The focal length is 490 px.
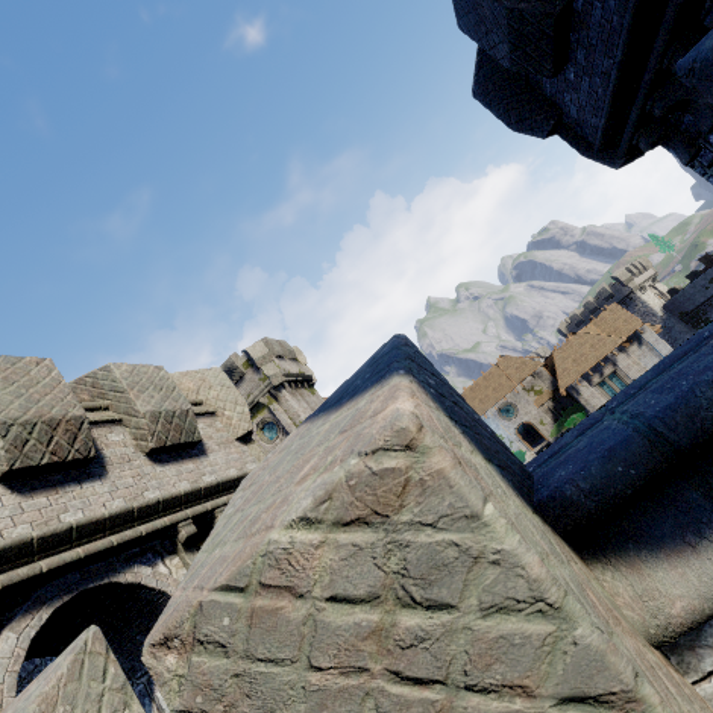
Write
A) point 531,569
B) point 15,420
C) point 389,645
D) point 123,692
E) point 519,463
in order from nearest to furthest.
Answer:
point 531,569 → point 389,645 → point 519,463 → point 123,692 → point 15,420

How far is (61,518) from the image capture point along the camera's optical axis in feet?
20.0

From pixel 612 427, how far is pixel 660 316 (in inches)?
2862

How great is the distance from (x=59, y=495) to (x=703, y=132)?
32.6 feet

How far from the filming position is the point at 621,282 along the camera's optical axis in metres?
65.4

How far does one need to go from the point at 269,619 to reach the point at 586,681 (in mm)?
890

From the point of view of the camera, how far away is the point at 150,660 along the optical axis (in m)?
1.63

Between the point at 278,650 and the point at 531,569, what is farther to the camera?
the point at 278,650

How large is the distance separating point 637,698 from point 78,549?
6.74 meters

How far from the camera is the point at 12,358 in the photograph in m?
6.76

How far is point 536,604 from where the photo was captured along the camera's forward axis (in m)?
1.23

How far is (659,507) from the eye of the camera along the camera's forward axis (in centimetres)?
166

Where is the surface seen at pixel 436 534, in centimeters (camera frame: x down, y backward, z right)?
(50, -133, 21)

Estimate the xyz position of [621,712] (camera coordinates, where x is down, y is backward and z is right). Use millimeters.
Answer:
(850, -1153, 625)

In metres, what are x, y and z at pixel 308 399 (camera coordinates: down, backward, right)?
(3.64, -38.75, -3.98)

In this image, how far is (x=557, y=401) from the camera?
4929 centimetres

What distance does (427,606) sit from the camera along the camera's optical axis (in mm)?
1322

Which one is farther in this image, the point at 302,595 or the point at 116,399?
the point at 116,399

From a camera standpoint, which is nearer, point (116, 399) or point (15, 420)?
point (15, 420)

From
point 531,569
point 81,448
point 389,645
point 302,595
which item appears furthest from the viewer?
point 81,448

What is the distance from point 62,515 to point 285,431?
1182 inches

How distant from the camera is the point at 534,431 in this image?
182 feet

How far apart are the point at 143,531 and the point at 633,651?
284 inches
